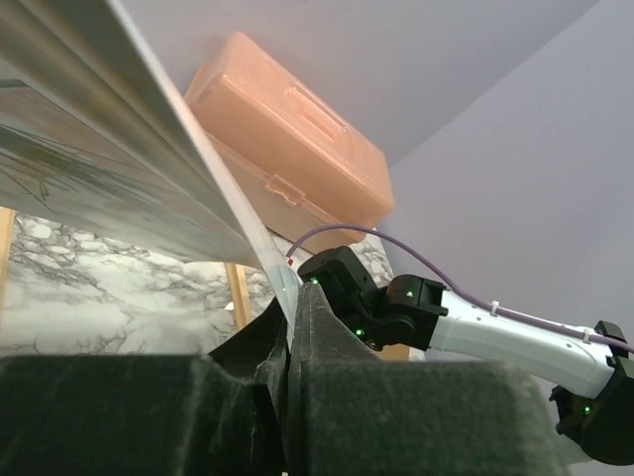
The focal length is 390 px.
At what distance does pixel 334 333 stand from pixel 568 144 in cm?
94.2

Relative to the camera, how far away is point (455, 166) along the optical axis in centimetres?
101.7

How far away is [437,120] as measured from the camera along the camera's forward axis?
1.03 metres

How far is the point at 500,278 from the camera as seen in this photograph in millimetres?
885

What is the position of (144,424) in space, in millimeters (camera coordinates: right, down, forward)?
(-14, 14, 30)

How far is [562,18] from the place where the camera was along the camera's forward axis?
2.779ft

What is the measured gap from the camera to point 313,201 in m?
0.72

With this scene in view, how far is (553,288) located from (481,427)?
91.1 centimetres

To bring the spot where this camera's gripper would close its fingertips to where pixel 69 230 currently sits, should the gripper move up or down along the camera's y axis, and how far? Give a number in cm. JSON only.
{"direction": "up", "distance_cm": 3.5}

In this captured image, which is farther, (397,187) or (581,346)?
(397,187)

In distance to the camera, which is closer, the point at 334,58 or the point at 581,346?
the point at 581,346

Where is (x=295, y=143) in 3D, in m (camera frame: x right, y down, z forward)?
(-0.039, -0.164, 0.639)

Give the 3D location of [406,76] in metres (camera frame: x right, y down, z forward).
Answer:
(0.197, -0.376, 0.875)

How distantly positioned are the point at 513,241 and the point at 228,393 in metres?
0.95

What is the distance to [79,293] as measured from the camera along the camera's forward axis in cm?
47.5

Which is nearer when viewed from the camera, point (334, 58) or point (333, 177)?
point (333, 177)

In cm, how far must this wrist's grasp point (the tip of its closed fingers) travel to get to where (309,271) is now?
31.8

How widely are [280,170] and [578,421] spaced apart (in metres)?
0.54

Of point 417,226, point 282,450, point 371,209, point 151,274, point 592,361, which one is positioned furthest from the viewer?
point 417,226

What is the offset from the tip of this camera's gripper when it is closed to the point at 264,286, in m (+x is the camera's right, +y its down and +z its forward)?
(-0.091, 0.057, 0.533)

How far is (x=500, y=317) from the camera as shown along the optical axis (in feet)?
1.42

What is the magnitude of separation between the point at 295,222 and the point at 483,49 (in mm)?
582

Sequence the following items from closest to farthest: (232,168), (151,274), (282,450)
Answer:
(282,450) → (151,274) → (232,168)

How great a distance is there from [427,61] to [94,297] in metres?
0.79

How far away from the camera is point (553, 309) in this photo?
798mm

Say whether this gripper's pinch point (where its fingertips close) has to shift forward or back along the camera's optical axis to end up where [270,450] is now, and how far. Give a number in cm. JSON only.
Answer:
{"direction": "back", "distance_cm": 8.6}

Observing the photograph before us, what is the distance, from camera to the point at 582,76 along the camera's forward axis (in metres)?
0.83
